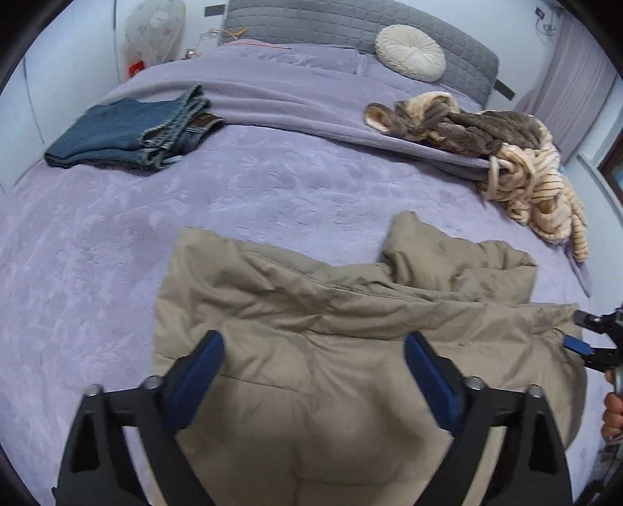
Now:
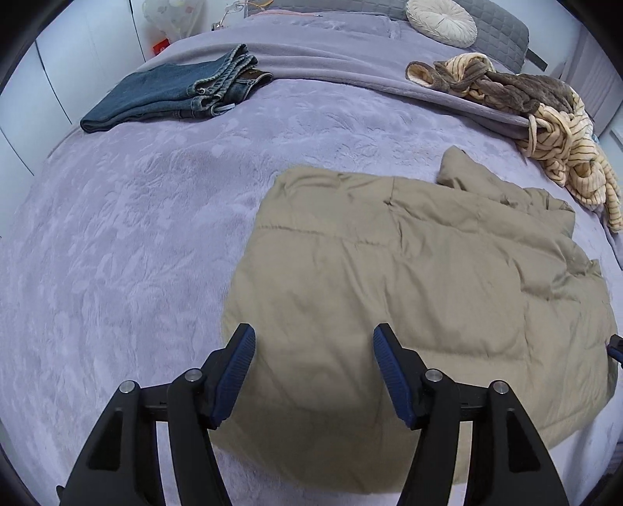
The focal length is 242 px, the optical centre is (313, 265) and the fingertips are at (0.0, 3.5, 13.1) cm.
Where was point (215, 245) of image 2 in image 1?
[147, 329]
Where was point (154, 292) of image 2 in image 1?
[100, 367]
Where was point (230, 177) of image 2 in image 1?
[164, 252]
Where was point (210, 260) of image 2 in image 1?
[144, 345]
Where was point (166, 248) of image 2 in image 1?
[108, 325]
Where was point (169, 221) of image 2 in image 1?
[110, 296]
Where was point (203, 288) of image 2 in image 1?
[139, 370]
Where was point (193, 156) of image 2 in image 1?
[132, 224]
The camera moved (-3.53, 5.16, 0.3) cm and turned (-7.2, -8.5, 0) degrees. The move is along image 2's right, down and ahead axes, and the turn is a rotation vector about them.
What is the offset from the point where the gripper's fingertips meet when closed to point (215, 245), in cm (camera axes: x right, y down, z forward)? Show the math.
Same point in image 1: (147, 329)
Lens distortion: too large to triangulate
Depth ≈ 20.3 cm
Right of the camera ≈ -8.8 cm
Down from the camera ≈ -1.9 cm
Offset = (right, down, depth) - fingertips = (-8.8, -1.9, 20.3) - (0.0, 3.5, 13.1) = (-8.8, -5.4, 7.2) cm
Between the fingers? no
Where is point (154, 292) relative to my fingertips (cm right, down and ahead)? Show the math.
Same point in image 1: (100, 367)
Lens distortion: too large to triangulate
Depth ≈ 18.3 cm
Right of the camera ≈ -14.4 cm
Down from the camera ≈ 2.4 cm
Offset = (right, down, depth) - fingertips = (-14.4, 2.4, 18.3) - (0.0, 3.5, 13.1) = (-14.4, -1.1, 5.2) cm
Between the fingers? no
